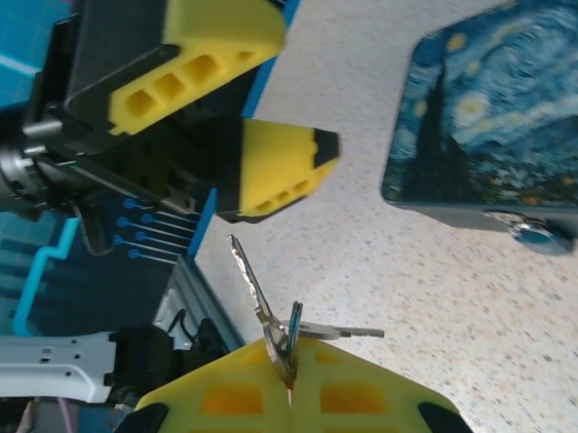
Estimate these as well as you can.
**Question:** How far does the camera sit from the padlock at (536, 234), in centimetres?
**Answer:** roughly 23.0 cm

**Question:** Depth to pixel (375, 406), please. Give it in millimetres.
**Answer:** roughly 68 mm

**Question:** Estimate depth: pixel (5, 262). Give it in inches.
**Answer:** roughly 26.0 in

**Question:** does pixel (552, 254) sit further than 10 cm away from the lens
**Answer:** yes

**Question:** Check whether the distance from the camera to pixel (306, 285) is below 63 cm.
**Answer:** yes

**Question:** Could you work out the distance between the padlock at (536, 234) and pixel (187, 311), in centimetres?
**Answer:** roughly 57.5 cm

